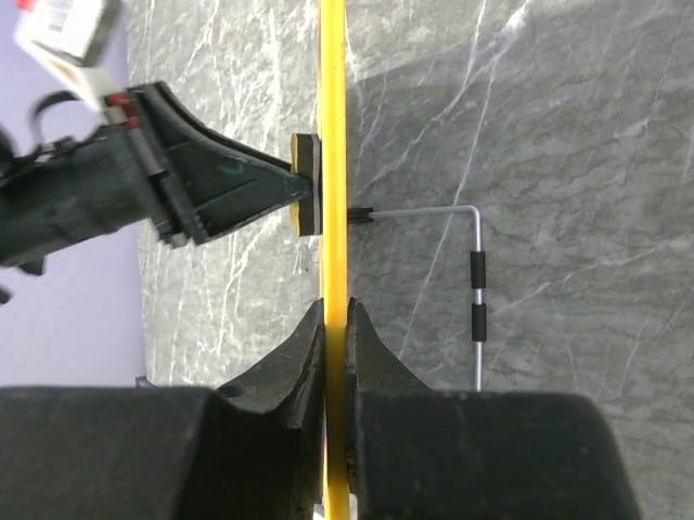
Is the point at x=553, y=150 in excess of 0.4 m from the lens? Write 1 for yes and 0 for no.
0
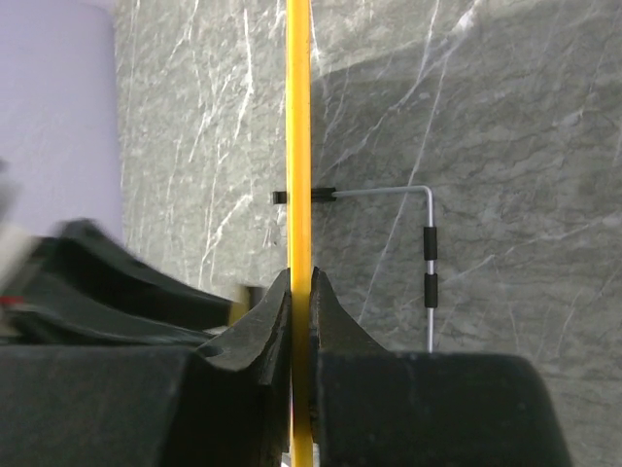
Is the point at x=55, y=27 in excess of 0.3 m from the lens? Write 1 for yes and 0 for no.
1
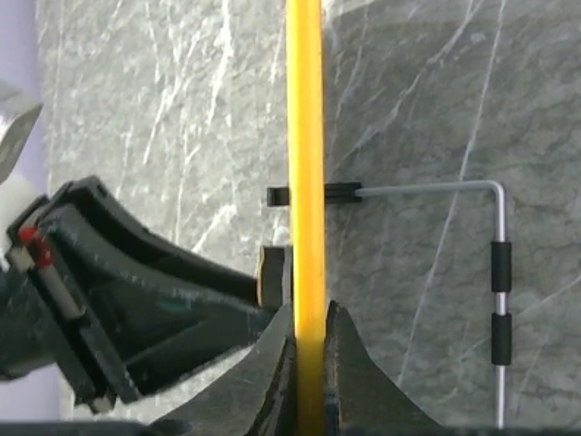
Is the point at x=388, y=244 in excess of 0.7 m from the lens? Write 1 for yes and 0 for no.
0
